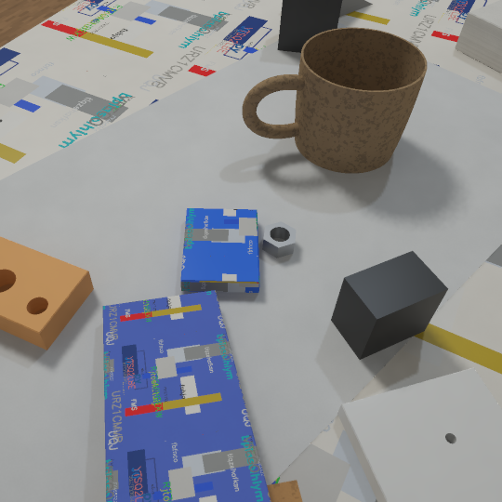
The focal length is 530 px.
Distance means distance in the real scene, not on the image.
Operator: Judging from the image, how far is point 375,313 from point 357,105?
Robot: 15 cm
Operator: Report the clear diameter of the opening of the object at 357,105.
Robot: 8 cm
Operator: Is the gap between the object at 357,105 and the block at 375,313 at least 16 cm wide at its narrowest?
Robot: no
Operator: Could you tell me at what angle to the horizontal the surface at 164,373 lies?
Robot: 11 deg
